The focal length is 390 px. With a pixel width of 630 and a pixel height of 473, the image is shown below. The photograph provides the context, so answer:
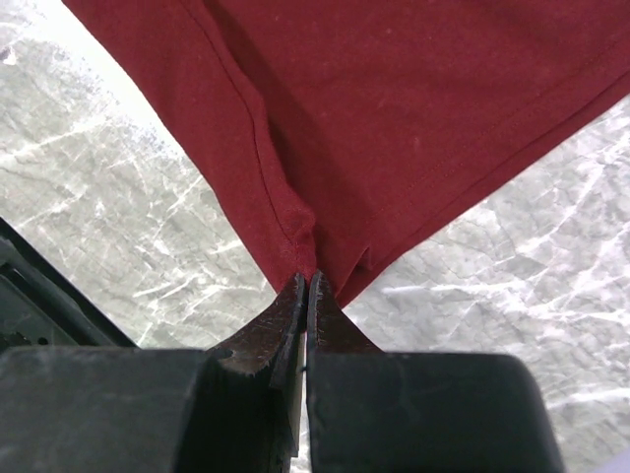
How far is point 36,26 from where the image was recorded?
0.661 ft

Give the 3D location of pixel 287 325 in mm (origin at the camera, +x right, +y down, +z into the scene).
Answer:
(-8, 22, 93)

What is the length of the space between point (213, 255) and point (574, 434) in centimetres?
25.8

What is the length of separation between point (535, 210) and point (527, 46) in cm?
8.7

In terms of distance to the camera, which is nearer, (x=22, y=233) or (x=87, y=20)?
(x=87, y=20)

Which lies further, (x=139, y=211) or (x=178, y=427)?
(x=139, y=211)

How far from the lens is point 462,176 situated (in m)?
0.213

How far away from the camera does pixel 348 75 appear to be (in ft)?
0.663

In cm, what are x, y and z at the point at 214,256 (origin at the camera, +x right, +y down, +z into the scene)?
(-6.4, 1.3, 22.7)

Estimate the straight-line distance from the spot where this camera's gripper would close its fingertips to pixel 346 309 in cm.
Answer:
9.0

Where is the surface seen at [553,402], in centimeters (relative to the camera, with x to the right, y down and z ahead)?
(14.8, 10.7, 24.5)

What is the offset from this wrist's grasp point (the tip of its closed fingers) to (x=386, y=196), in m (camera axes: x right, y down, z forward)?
(0.040, -0.039, 0.065)

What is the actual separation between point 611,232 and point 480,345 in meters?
0.100

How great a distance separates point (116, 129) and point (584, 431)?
0.342 meters

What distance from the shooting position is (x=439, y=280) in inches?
8.99

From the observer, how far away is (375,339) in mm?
237

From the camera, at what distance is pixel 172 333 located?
0.783ft

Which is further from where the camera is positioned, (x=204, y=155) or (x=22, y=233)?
(x=22, y=233)

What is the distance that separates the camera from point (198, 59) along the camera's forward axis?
19.9cm

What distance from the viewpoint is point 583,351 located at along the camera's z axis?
237 millimetres

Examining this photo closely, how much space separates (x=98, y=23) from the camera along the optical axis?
19.9cm

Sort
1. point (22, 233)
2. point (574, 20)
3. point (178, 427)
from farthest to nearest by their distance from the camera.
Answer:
point (22, 233)
point (574, 20)
point (178, 427)

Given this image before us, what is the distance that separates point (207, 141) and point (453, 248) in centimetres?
14.9

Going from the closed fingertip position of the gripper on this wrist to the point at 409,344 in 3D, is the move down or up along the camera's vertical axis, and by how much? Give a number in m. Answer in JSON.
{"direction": "down", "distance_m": 0.049}

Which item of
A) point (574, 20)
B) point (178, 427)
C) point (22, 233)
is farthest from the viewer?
point (22, 233)

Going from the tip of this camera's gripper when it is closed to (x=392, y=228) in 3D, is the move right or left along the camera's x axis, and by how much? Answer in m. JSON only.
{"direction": "right", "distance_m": 0.044}
